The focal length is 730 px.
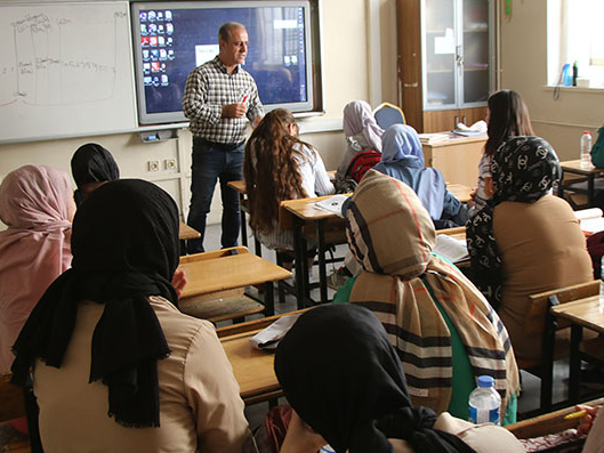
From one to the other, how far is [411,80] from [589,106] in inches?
71.5

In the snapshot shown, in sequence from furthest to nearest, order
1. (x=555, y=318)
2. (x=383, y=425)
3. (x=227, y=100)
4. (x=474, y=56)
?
(x=474, y=56)
(x=227, y=100)
(x=555, y=318)
(x=383, y=425)

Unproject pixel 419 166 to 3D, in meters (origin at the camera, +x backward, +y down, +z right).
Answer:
(-4.25, -0.35, 0.68)

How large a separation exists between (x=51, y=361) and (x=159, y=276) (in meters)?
0.30

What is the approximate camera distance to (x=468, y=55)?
7975mm

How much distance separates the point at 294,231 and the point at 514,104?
1.48 meters

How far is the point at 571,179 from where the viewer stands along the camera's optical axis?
5717mm

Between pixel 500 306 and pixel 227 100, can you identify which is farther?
pixel 227 100

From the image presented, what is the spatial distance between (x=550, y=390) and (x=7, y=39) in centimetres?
527

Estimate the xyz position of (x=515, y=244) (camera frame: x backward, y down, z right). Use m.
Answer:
(-2.78, 0.07, 0.81)

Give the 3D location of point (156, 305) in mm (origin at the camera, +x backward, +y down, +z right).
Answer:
(-1692, 181, -332)

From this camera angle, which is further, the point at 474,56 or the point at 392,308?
the point at 474,56

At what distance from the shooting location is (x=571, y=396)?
9.05ft

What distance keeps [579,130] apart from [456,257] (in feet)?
15.7

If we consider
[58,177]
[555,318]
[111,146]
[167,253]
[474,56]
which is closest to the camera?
[167,253]

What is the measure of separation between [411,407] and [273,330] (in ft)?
4.14

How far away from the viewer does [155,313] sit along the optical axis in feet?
5.46

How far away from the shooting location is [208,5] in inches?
270

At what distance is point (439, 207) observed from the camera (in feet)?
13.9

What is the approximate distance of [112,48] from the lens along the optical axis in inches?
256

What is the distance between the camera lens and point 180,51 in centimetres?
679

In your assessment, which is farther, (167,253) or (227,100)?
(227,100)

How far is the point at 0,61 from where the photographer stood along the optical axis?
6.17m
